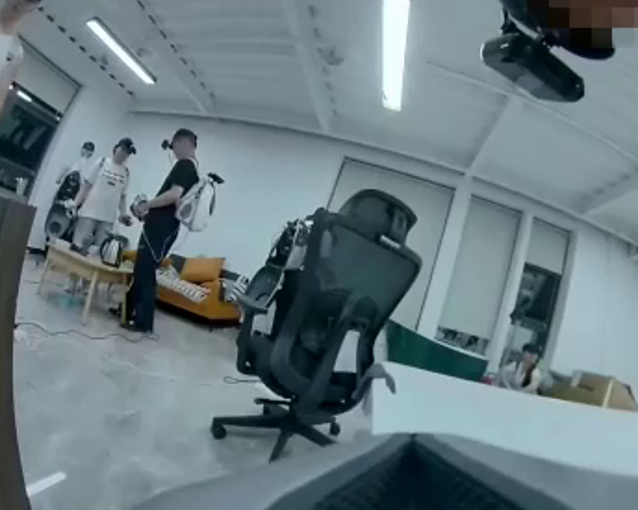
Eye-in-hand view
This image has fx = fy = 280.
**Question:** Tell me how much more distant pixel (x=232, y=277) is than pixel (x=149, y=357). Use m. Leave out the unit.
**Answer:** 1.81

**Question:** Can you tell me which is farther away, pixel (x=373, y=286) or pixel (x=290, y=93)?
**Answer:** pixel (x=290, y=93)

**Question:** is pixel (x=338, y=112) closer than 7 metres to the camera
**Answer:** Yes

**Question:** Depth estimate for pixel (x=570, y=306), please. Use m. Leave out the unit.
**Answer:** 2.60

